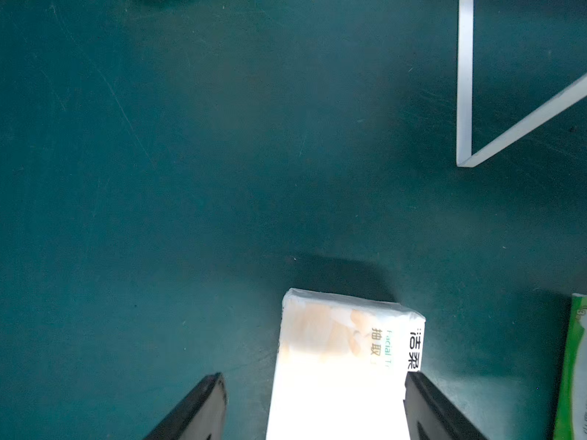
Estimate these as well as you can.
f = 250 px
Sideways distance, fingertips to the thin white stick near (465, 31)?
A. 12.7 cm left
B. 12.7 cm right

B

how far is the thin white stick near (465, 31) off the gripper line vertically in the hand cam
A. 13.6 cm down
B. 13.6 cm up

B

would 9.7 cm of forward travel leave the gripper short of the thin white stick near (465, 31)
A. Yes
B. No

A

